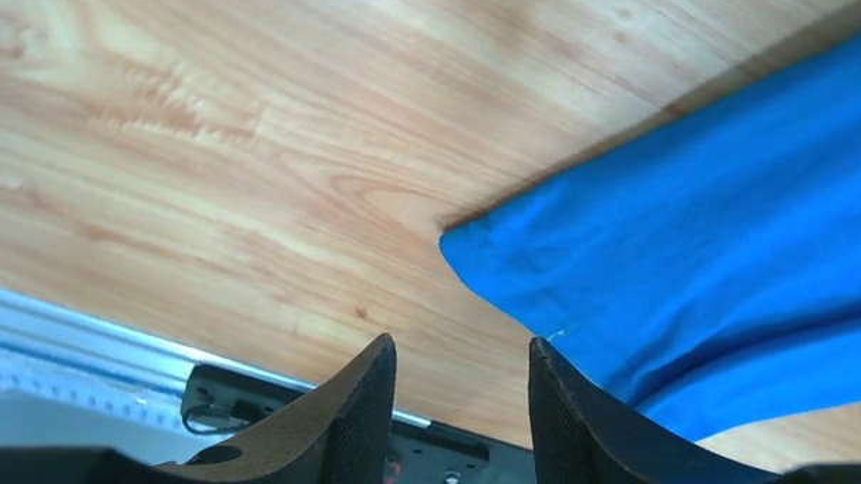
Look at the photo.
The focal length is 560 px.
| gap fingertips the blue cloth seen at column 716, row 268 | 4.9 in |
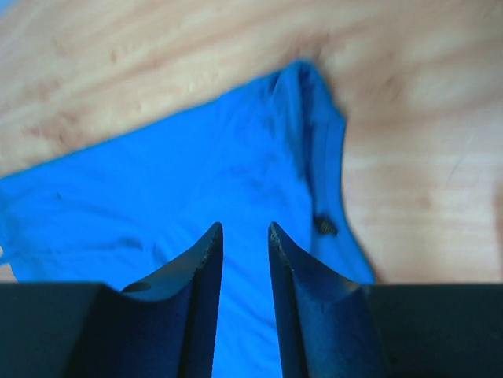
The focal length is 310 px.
| gap fingertips the blue cloth seen at column 248, row 159 | 4.1 in |
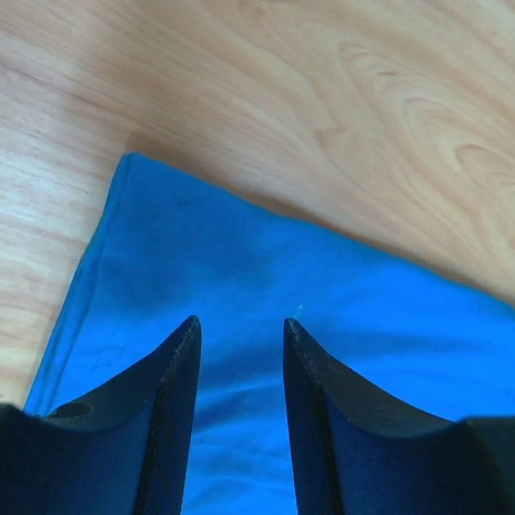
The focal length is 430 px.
| gap fingertips the blue cloth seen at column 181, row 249 | 1.4 in |
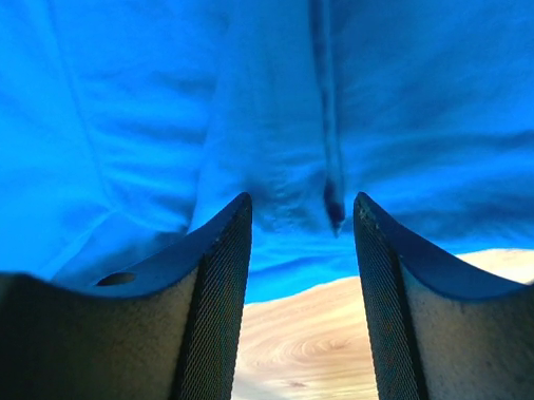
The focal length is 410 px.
| gap fingertips the blue cloth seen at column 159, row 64 | 2.7 in |
